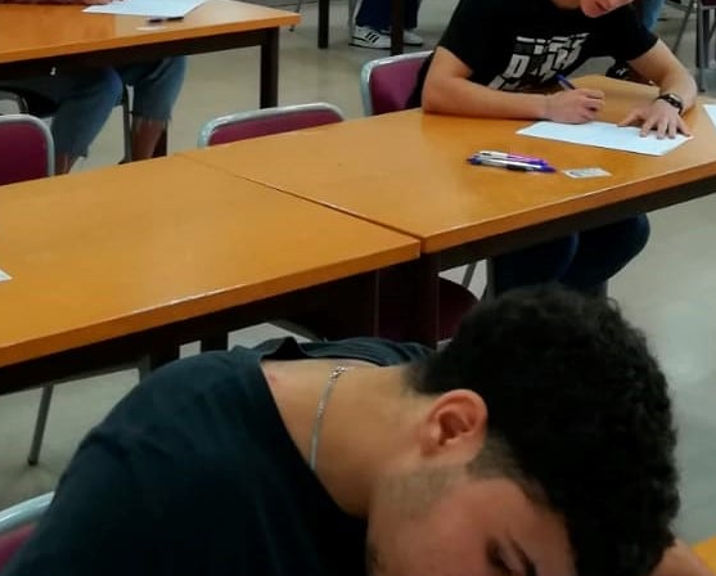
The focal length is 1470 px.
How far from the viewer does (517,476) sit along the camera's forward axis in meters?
0.93

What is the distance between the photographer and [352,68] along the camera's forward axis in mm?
6708

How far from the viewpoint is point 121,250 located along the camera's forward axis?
7.15 ft

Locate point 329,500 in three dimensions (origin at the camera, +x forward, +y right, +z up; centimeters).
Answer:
(107, -2, -15)

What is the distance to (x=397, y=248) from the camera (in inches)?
89.6

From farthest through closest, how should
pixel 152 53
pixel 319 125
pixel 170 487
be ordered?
pixel 152 53 > pixel 319 125 > pixel 170 487

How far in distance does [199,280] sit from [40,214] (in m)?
0.40

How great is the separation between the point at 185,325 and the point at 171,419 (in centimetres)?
97

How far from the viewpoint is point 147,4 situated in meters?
4.25

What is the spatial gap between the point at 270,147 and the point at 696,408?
124 centimetres

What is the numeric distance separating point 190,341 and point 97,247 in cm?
23

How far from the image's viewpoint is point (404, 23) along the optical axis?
6925 mm

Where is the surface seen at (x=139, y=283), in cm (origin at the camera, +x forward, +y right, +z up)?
(205, -31, 1)

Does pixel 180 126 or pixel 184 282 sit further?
pixel 180 126

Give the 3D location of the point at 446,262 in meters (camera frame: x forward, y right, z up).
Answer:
(2.41, 0.14, 0.04)

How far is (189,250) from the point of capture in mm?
2198

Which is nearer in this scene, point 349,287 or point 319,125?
point 349,287

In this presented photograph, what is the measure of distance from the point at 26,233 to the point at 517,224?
2.66 ft

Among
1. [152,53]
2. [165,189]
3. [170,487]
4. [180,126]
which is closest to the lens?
[170,487]

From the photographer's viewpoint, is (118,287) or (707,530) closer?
(118,287)

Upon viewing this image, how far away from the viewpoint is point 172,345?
2.06 metres

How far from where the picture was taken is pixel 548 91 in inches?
133

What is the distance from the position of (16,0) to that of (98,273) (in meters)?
2.32
